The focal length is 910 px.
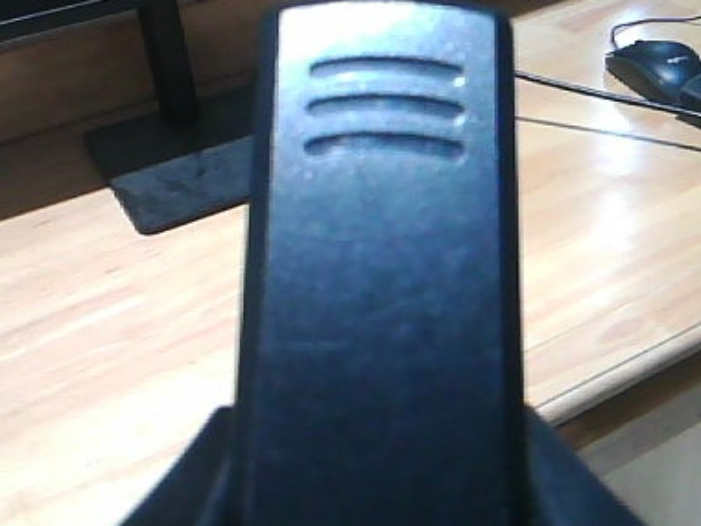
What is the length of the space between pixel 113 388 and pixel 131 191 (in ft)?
0.722

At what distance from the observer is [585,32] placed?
36.26 inches

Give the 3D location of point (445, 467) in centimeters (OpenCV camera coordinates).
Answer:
(1.0, 2.2, 9.7)

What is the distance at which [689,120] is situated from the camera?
76.1cm

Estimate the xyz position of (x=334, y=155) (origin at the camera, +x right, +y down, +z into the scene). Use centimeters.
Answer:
(-0.2, -1.3, 11.0)

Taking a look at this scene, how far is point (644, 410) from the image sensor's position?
58.8cm

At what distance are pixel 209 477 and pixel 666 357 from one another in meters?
0.500

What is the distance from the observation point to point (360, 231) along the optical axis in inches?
4.18

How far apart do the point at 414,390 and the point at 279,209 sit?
1.04 inches

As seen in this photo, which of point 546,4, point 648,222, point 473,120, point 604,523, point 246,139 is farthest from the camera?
point 546,4

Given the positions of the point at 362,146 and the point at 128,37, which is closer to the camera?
the point at 362,146

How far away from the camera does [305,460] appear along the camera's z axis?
9.6 cm

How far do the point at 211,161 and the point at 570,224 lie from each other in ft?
0.980

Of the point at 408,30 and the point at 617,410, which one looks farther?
the point at 617,410

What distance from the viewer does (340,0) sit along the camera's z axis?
0.119m

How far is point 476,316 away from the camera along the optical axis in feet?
0.338

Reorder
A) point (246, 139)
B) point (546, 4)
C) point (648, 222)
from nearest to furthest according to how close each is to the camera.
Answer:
point (648, 222) < point (246, 139) < point (546, 4)

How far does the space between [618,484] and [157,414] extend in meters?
0.315

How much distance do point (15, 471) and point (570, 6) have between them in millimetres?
741

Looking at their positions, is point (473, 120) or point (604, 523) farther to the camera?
point (473, 120)

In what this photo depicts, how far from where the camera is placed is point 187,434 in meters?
0.522

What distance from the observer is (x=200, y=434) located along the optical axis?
0.375 feet

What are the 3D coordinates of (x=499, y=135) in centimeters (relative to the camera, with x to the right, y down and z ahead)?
(1.8, -1.6, 11.2)
